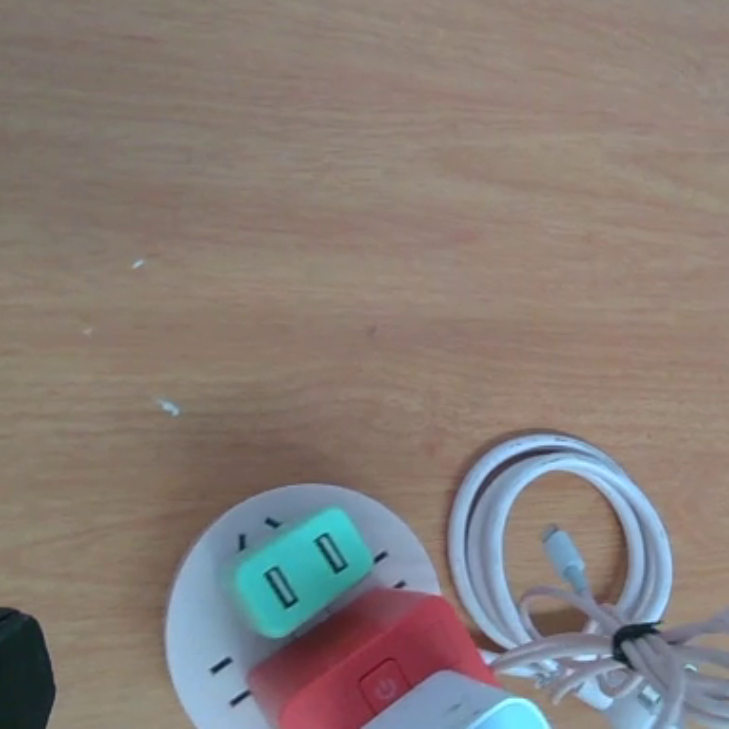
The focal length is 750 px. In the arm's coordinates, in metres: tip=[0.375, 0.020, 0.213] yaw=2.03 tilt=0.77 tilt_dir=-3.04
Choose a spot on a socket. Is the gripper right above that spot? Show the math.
Socket: at (214, 650)
Going straight down, the gripper lands at: (249, 614)
Gap right in the picture ≈ -0.005 m
Gap up in the picture ≈ -0.013 m
Picture right, in the arm's axes = (cos(yaw), sin(yaw)) = (cos(2.03), sin(2.03)) = (-0.443, 0.896)
Picture up, in the arm's axes = (-sin(yaw), cos(yaw)) = (-0.896, -0.443)
Move = gap right * picture right + gap up * picture up = -0.005 * (-0.443, 0.896) + (-0.013) * (-0.896, -0.443) = (0.014, 0.001) m
New position = tip + move = (0.375, 0.020) + (0.014, 0.001) = (0.389, 0.021) m
Distance to move = sqrt(0.014^2 + 0.001^2) = 0.014 m
Lined up (within 0.02 m)? 0.014 < 0.02, so yes
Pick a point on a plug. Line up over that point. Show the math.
Plug: at (286, 579)
Going straight down, the gripper lands at: (249, 614)
Gap right in the picture ≈ 0.009 m
Gap up in the picture ≈ 0.010 m
Picture right, in the arm's axes = (cos(yaw), sin(yaw)) = (cos(2.03), sin(2.03)) = (-0.443, 0.896)
Picture up, in the arm's axes = (-sin(yaw), cos(yaw)) = (-0.896, -0.443)
Move = gap right * picture right + gap up * picture up = 0.009 * (-0.443, 0.896) + 0.010 * (-0.896, -0.443) = (-0.013, 0.004) m
New position = tip + move = (0.375, 0.020) + (-0.013, 0.004) = (0.362, 0.024) m
Distance to move = sqrt((-0.013)^2 + 0.004^2) = 0.014 m
Lined up to begin with (within 0.02 m)? 0.014 < 0.02, so yes
